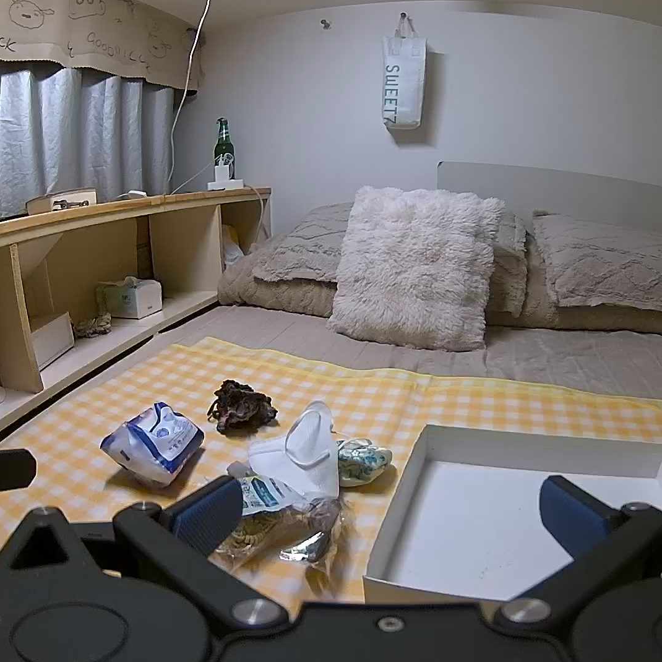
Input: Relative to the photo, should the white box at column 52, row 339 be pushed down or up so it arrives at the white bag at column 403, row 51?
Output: up
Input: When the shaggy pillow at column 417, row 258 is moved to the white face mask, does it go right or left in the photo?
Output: left
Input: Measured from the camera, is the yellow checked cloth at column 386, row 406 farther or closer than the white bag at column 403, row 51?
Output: closer
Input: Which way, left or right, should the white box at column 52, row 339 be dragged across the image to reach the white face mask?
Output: right
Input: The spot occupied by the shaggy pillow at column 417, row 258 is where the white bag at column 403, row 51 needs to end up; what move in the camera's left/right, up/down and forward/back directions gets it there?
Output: 0.9 inches to the right, 27.3 inches down, 6.5 inches back
